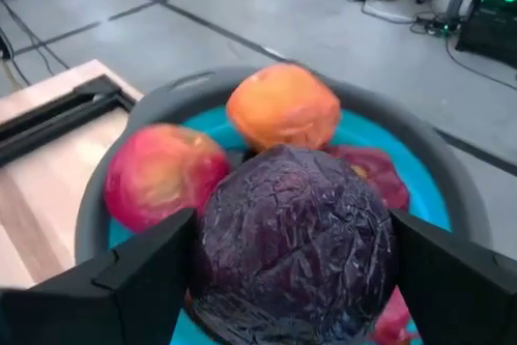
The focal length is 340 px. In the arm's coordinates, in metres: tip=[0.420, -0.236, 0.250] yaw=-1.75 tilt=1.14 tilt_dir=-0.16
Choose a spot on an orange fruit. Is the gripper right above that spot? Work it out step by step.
Orange fruit: pixel (283, 107)
Going straight down, the gripper lands at: (292, 223)
Offset right in the picture: about 0.000 m
Offset up in the picture: about 0.077 m
Picture right, in the arm's axes = (cos(yaw), sin(yaw)) = (cos(-1.75), sin(-1.75)) = (-0.178, -0.984)
Picture up, in the arm's axes = (-sin(yaw), cos(yaw)) = (0.984, -0.178)
Move = offset right * picture right + offset up * picture up = 0.000 * (-0.178, -0.984) + 0.077 * (0.984, -0.178) = (0.076, -0.014) m
Target = tip + move = (0.420, -0.236) + (0.076, -0.014) = (0.496, -0.250) m
Length of the move = sqrt(0.076^2 + (-0.014)^2) = 0.077 m
Lined up (within 0.02 m)? 0.077 >= 0.02, so no
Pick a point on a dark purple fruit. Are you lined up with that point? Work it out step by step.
Dark purple fruit: pixel (228, 247)
Going straight down, the gripper lands at: (292, 223)
Offset right in the picture: about -0.017 m
Offset up in the picture: about -0.018 m
Picture right, in the arm's axes = (cos(yaw), sin(yaw)) = (cos(-1.75), sin(-1.75)) = (-0.178, -0.984)
Picture up, in the arm's axes = (-sin(yaw), cos(yaw)) = (0.984, -0.178)
Move = offset right * picture right + offset up * picture up = -0.017 * (-0.178, -0.984) + (-0.018) * (0.984, -0.178) = (-0.015, 0.020) m
Target = tip + move = (0.420, -0.236) + (-0.015, 0.020) = (0.405, -0.216) m
Length of the move = sqrt((-0.015)^2 + 0.020^2) = 0.025 m
Lined up (within 0.02 m)? 0.025 >= 0.02, so no
